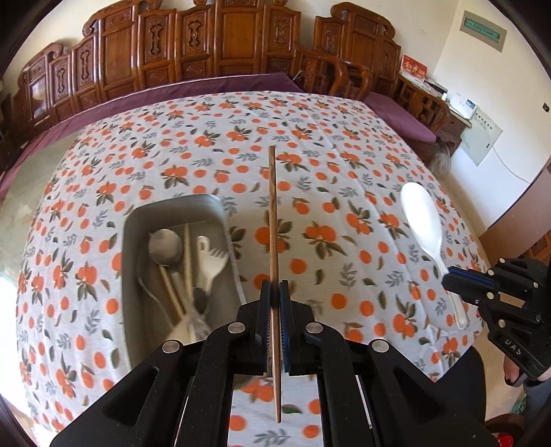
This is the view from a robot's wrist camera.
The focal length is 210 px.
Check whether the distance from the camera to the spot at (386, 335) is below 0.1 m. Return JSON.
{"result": false}
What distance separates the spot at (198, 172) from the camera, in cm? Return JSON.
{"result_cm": 32.7}
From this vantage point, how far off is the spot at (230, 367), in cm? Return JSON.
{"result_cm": 6.4}
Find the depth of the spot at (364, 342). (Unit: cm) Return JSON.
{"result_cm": 21.7}
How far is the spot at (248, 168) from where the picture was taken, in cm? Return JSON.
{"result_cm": 34.5}
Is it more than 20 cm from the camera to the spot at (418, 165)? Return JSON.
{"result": true}
